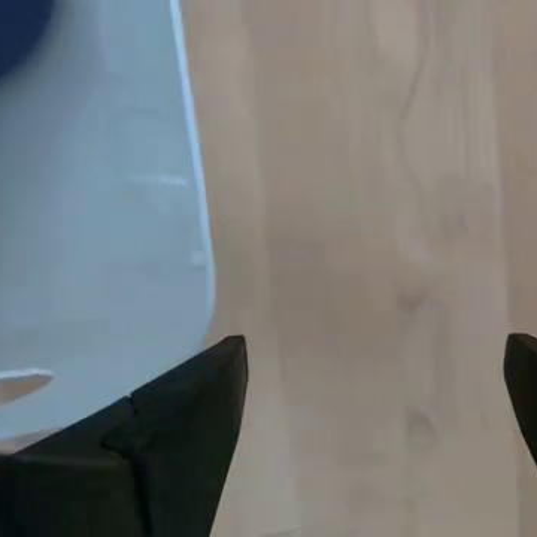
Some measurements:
What is the depth gap between the gripper fingertips and the white basket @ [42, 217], along the approach direction only? It's 6.5 centimeters.
The white basket is the target. How far do I shift sideways and vertically to align? Move 10.9 centimeters left and 1.5 centimeters up.
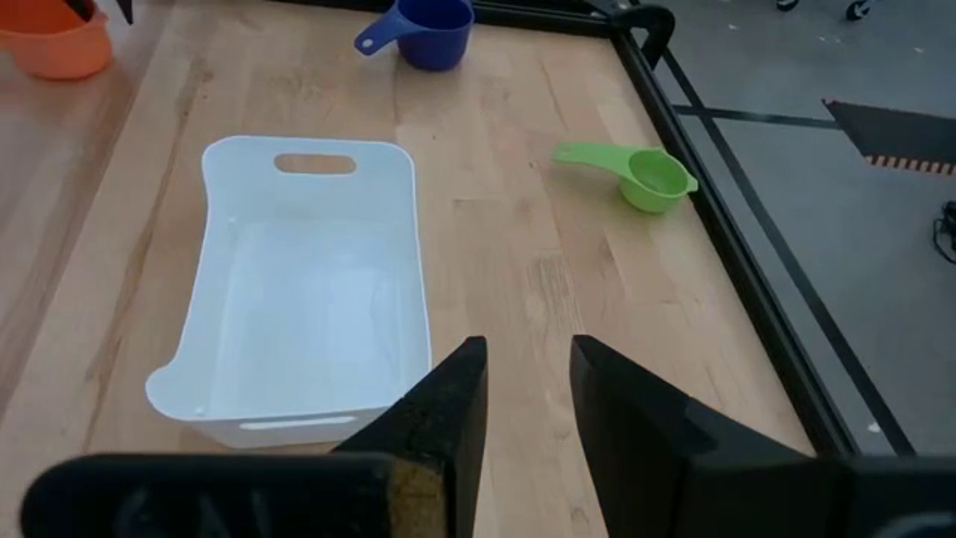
What is the depth gap between the gripper fingertips and the green measuring cup, along the approach direction only? It's 38.3 centimeters.
